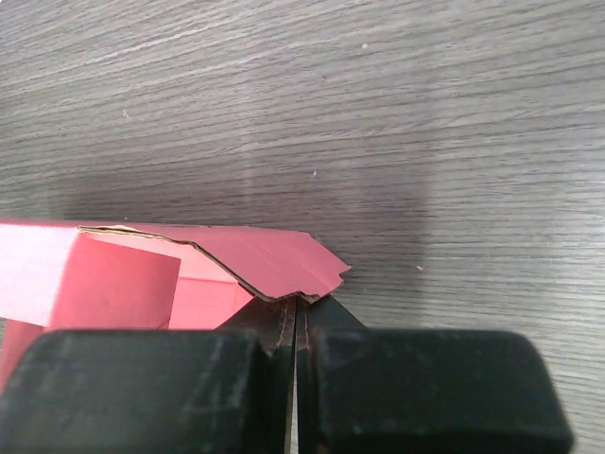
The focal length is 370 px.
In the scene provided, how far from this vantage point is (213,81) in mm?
158

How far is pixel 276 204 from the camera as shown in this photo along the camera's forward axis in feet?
0.503

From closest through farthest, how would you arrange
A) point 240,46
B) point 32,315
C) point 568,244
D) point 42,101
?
point 32,315 → point 568,244 → point 240,46 → point 42,101

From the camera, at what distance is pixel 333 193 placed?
0.143m

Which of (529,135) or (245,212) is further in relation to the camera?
(245,212)

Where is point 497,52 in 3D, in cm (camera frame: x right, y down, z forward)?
(6.1, -5.5, 11.5)

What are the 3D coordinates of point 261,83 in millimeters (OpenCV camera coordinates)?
(-17, -58, 149)

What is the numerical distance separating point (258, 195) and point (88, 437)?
13.1 cm

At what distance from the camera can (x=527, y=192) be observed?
11.7cm

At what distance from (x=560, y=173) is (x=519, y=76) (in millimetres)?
33

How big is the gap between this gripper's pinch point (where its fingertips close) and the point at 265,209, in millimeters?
29

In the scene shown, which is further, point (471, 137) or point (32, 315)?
point (471, 137)

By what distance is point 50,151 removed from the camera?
205 millimetres

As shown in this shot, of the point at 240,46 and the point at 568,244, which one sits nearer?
the point at 568,244

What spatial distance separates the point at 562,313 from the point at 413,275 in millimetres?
48

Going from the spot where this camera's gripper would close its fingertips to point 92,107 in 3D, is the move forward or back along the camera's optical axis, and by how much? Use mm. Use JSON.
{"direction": "forward", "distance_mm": 39}

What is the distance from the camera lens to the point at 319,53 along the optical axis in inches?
5.43

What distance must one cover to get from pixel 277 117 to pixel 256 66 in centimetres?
2.3

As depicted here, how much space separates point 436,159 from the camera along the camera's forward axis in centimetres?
12.7

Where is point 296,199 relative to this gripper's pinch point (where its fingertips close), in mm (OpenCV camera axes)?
(0, -29, 0)

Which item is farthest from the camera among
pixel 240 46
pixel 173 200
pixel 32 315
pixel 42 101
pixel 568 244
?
pixel 42 101

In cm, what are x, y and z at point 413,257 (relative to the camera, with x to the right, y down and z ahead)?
(4.0, 1.1, 13.4)

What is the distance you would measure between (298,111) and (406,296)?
8.2 centimetres

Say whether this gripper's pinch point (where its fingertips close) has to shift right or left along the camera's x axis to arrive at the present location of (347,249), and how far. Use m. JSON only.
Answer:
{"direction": "right", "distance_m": 0.020}

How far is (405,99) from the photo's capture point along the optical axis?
0.420 feet

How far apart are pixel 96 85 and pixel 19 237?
0.401 ft

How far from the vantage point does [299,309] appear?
96 mm
